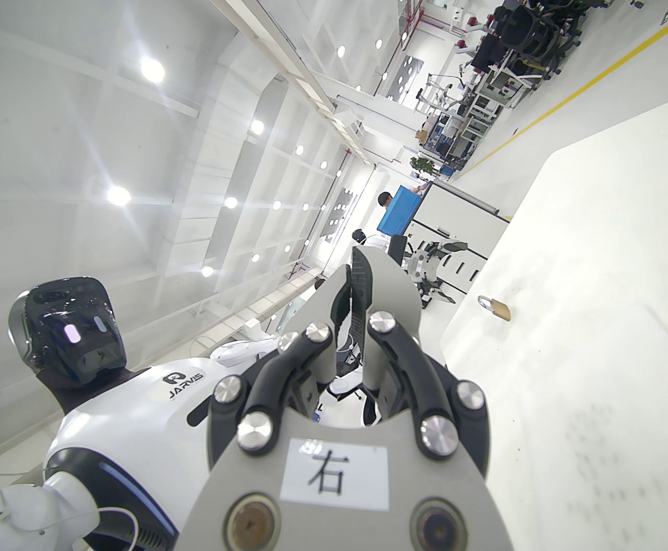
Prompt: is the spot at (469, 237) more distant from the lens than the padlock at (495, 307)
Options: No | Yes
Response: Yes

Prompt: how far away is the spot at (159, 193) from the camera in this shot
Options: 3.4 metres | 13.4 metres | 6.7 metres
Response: 3.4 metres

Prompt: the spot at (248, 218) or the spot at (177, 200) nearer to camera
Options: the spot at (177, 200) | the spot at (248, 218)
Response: the spot at (177, 200)

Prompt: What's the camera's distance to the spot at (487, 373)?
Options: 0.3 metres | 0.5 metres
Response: 0.5 metres

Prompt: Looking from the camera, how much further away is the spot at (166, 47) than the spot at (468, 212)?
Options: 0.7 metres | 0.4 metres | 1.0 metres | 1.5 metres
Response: 0.4 metres

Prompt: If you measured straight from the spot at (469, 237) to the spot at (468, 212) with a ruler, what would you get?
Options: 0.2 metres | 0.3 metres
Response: 0.2 metres

